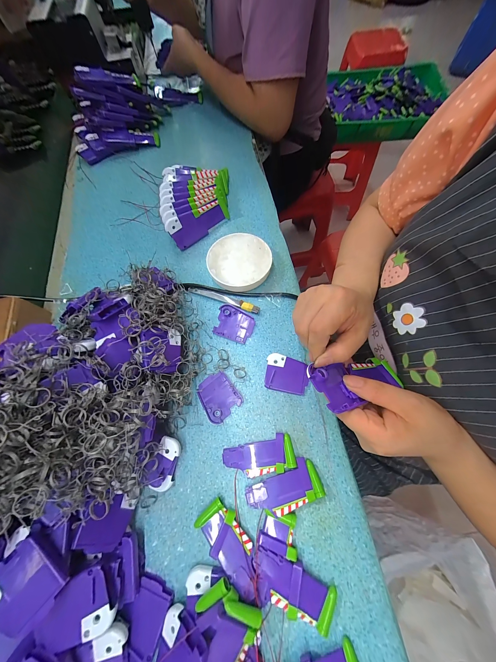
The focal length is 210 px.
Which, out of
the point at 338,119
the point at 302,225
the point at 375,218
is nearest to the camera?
the point at 375,218

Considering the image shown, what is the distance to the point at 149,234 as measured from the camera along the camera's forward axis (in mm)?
407

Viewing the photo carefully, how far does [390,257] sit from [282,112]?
464mm

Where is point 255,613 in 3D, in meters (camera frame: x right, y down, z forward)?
(0.007, 0.276, 0.209)

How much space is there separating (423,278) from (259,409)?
9.69 inches

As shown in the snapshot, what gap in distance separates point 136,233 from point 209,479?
43.6cm

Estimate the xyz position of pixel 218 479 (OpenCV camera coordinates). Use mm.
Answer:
(-38, 190, 273)

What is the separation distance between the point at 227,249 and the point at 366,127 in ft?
3.22

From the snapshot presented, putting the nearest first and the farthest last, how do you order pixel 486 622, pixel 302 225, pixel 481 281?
pixel 481 281 < pixel 486 622 < pixel 302 225

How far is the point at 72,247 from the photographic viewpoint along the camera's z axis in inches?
15.99

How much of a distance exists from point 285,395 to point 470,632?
2.326 ft

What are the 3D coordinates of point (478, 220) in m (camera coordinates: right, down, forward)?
(0.188, -0.090, 0.174)

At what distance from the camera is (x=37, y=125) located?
56.4cm

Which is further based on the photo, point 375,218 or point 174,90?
point 174,90

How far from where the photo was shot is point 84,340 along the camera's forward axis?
28.0cm

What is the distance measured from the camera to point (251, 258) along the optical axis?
0.36 m

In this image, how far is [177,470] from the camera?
27.9cm

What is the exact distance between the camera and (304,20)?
1.218 feet

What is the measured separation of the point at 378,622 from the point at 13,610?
1.125 feet

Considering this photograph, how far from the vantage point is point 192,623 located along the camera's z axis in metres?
0.21

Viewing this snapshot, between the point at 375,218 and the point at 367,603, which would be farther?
the point at 375,218

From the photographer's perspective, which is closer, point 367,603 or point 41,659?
point 41,659

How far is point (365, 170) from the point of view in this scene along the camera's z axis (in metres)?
1.11
